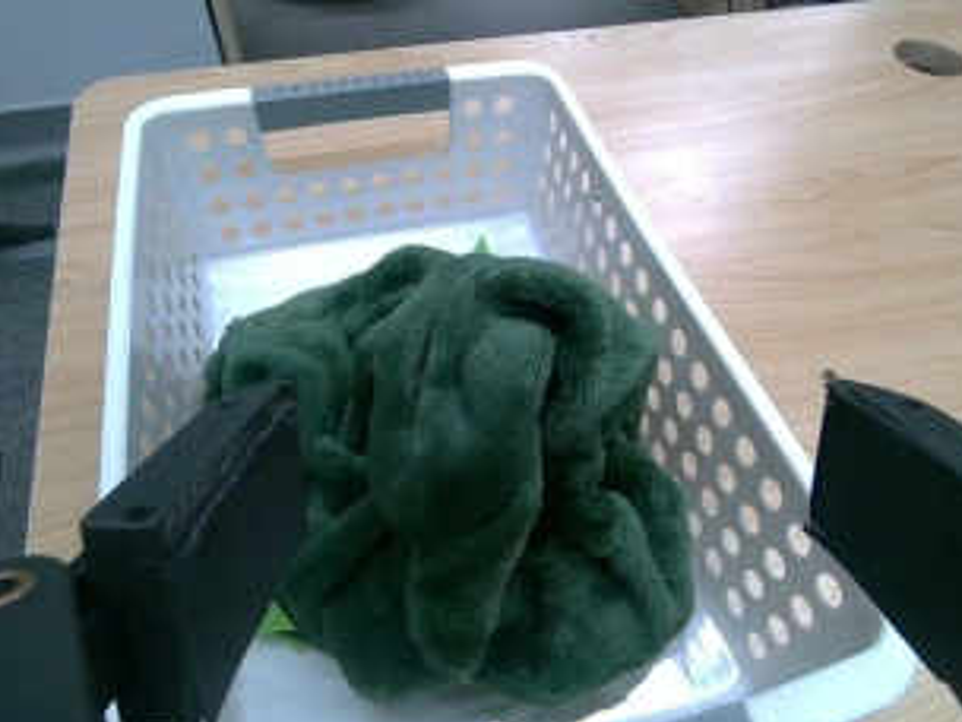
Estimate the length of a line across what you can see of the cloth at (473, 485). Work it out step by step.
Real size ≈ 14.8 cm
Edges: (392, 255), (549, 700)
Size in the image = √((549 - 392)² + (700 - 255)²) = 472 px
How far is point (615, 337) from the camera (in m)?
0.17
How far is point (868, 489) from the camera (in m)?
0.09
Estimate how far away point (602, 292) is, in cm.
16.7
